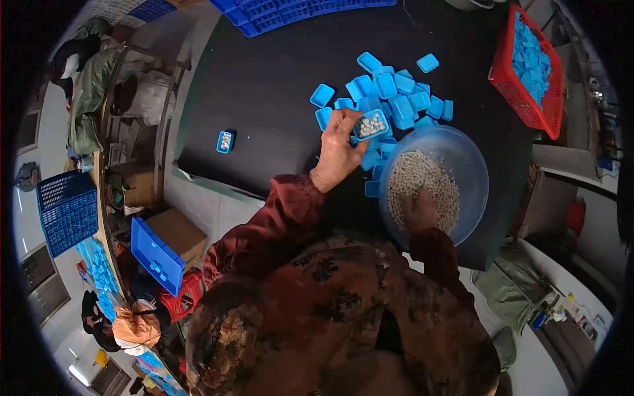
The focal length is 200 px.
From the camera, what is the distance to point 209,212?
1333 millimetres

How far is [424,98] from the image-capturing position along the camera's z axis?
1.300ft

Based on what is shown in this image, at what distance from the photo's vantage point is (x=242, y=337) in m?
0.13

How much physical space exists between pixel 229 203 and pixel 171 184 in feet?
1.88

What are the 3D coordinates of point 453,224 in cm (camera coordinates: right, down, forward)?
(35.4, 5.7, 47.5)

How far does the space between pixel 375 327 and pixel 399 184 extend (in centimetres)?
35.6

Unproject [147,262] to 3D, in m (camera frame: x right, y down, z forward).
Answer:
(-1.410, 0.473, 1.095)

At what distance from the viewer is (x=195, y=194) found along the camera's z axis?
1.27 m

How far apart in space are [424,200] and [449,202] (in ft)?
0.44

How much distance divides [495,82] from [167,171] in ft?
6.51

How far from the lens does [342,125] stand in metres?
0.28

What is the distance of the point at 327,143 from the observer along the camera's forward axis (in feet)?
0.93

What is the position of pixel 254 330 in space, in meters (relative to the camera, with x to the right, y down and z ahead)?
(-0.059, 0.108, 0.140)

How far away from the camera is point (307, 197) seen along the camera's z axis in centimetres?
29.8

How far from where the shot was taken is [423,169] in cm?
46.7

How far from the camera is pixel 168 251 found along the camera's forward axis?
3.282 feet

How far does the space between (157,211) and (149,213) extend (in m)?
0.09

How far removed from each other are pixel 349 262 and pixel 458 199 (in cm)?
43.6
